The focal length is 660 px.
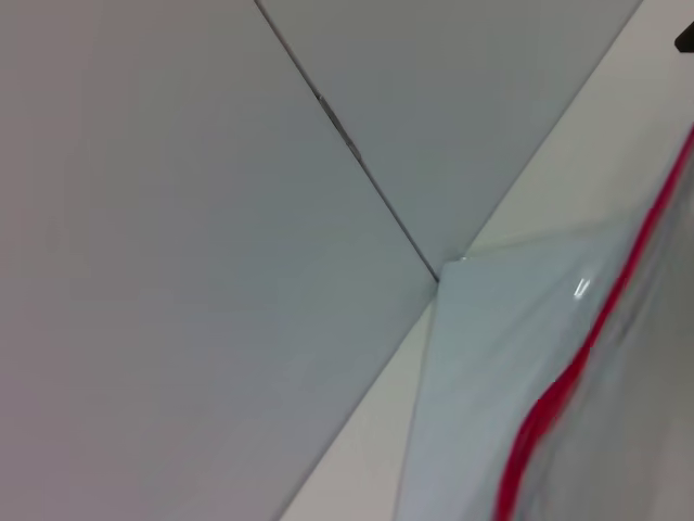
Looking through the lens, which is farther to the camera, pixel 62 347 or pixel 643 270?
pixel 643 270

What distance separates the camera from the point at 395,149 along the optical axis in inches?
17.71

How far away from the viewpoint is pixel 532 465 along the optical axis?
345mm

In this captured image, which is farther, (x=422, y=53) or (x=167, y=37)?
(x=422, y=53)

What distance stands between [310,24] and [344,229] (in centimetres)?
12.6

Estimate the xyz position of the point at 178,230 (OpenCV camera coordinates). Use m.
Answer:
(-0.086, -0.018, 0.354)

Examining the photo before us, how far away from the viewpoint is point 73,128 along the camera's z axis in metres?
0.31

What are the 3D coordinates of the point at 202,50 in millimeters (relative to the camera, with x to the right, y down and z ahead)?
(-72, -111, 348)

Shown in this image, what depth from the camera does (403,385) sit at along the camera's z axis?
1.456 feet

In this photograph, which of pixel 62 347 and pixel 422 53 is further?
pixel 422 53

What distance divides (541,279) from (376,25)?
197 millimetres

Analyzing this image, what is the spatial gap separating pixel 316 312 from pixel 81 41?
0.675 ft

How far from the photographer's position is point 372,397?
17.87 inches

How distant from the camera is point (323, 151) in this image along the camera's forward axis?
410mm

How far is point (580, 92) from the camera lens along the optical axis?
0.58 metres

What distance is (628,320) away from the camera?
377 mm

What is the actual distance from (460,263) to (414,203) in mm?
68

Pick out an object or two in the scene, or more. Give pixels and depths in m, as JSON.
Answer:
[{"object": "bag", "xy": [488, 358], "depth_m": 0.417}, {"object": "zipper", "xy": [553, 403], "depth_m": 0.365}]
